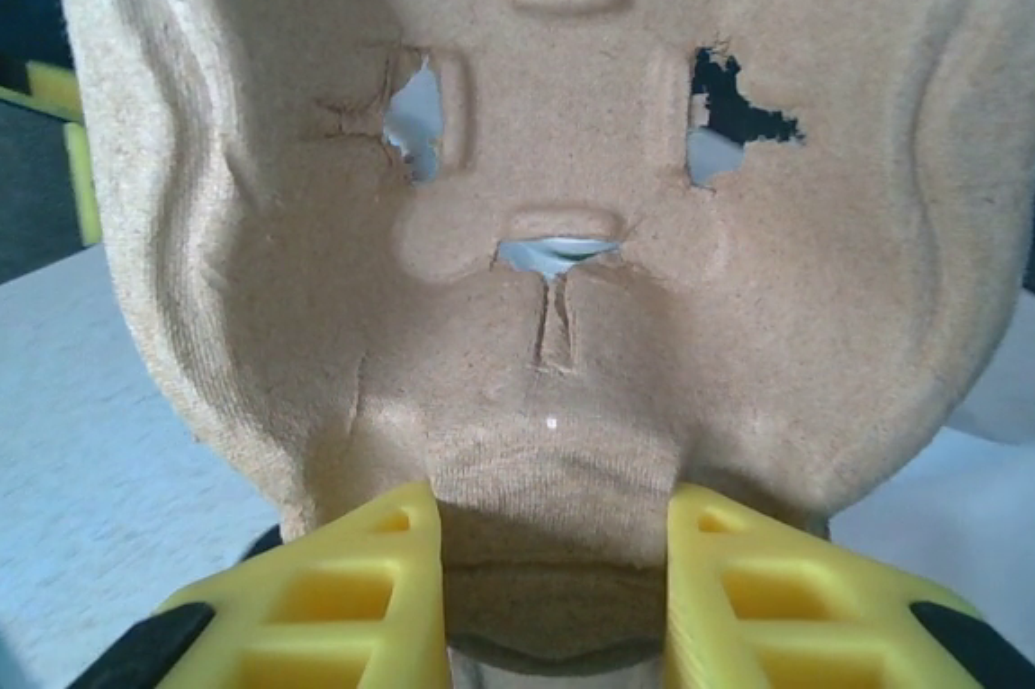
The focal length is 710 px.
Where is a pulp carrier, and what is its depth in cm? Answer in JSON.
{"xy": [562, 186], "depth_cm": 11.7}
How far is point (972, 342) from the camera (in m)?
0.09
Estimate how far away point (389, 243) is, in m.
0.10
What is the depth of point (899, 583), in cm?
6.6
